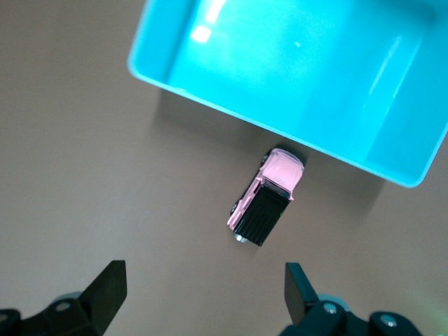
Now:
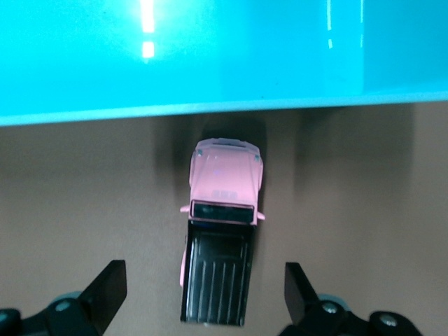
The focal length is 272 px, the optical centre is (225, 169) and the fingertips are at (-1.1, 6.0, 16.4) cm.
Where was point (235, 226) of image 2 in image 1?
[281, 197]
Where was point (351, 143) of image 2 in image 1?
[346, 183]
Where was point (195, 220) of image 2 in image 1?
[264, 186]
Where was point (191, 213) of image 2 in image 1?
[263, 182]
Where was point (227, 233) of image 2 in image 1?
[276, 198]
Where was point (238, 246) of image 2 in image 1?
[278, 206]
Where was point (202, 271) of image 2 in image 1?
[256, 210]
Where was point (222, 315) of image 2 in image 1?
[254, 237]
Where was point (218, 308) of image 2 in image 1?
[253, 233]
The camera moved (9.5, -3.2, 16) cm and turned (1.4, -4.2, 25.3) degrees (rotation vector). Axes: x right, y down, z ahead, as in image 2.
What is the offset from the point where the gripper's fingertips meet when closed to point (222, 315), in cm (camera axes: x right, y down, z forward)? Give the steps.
Match in image 1: (254, 237)
Lens distortion: small
With the camera's turn undone = (254, 237) rotated by (-1.4, 4.2, -25.3) degrees = (302, 221)
Shift in y = 221 - 315 = -94 px
Pixels from centre = 221 - 169 = 52 px
Depth = (focal length · move down - pixels from centre · move ahead) / shift = (272 · (-3.2) - 52 · 16) / (-94) = (-870.4 - 832) / (-94) = -1702.4 / (-94) = 18.1 cm
Right of the camera = (x - centre x) · depth / focal length = (222 - 225) · 18.1 / 272 = -0.2 cm
Down from the camera = (y - centre y) · depth / focal length = (315 - 169) · 18.1 / 272 = 9.7 cm
Offset = (right, down, depth) - fingertips = (-0.2, 9.7, 18.1) - (-1.1, 6.0, 16.4) = (0.9, 3.7, 1.7) cm
If I closed now, would that point be between the fingertips? no
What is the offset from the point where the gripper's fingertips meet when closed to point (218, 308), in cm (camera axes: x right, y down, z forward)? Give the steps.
Match in image 1: (253, 233)
Lens distortion: small
With the camera's turn undone = (253, 233) rotated by (-1.4, 4.2, -25.3) degrees = (300, 218)
Shift in y = 218 - 308 = -90 px
Pixels from centre = 218 - 169 = 49 px
Depth = (focal length · move down - pixels from centre · move ahead) / shift = (272 · (-3.2) - 49 · 16) / (-90) = (-870.4 - 784) / (-90) = -1654.4 / (-90) = 18.4 cm
Right of the camera ≈ -0.5 cm
Down from the camera ≈ 9.6 cm
Offset = (right, down, depth) - fingertips = (-0.5, 9.6, 18.4) - (-1.1, 6.0, 16.4) = (0.6, 3.6, 2.0) cm
If I closed now, would that point be between the fingertips? no
